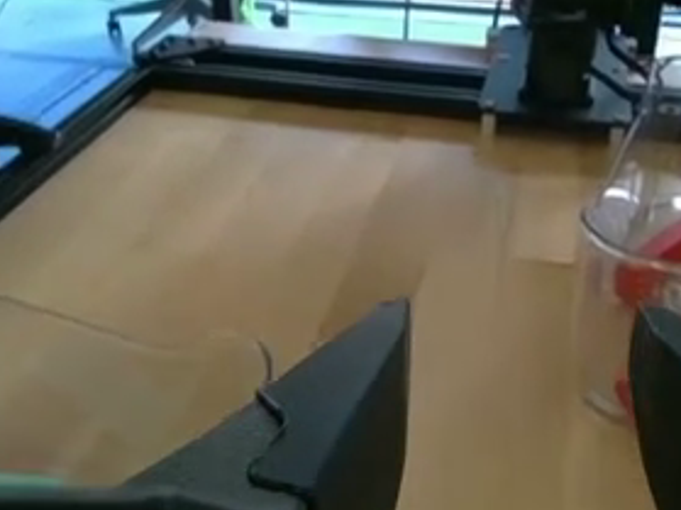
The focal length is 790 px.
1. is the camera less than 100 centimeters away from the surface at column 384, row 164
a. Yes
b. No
a
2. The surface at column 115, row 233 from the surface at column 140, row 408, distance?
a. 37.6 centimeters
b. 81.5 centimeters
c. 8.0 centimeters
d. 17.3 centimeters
d
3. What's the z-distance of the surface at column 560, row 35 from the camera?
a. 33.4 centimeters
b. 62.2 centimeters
b
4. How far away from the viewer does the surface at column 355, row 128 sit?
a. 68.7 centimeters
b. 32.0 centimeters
a
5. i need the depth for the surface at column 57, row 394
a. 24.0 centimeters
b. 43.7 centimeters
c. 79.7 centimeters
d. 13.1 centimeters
b
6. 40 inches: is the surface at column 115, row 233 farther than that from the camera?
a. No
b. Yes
a
